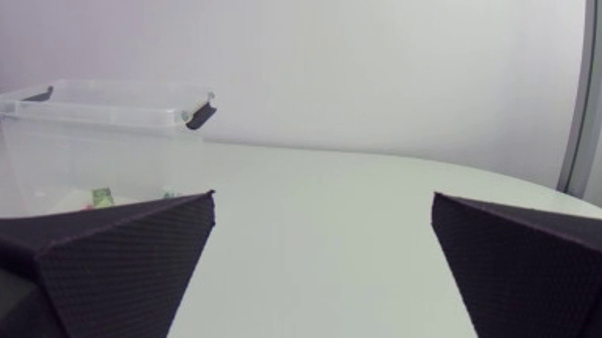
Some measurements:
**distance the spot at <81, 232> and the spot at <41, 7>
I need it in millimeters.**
Straight line: 1050 mm.

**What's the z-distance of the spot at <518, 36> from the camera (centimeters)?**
I'd estimate 68.7 cm.

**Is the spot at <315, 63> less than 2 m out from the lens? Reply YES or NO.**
YES

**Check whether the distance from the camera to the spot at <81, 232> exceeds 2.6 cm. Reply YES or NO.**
YES

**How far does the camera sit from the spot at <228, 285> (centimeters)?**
Around 36.3 cm.

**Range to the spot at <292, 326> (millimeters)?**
314 mm.

